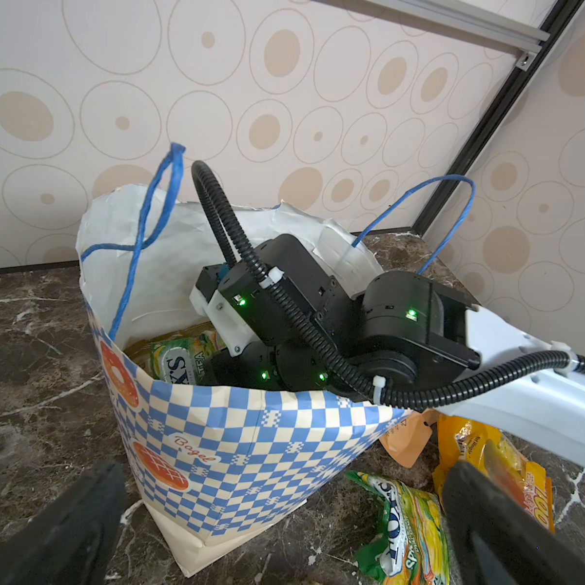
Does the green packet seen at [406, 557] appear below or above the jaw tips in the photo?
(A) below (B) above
A
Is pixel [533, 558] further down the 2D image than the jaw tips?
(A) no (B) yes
B
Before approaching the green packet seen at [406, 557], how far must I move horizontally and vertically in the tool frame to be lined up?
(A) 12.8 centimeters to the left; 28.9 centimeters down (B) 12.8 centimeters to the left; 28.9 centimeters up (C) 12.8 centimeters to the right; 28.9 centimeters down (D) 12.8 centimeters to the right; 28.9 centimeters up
C
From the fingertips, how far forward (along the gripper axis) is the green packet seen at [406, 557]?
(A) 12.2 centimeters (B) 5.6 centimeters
A
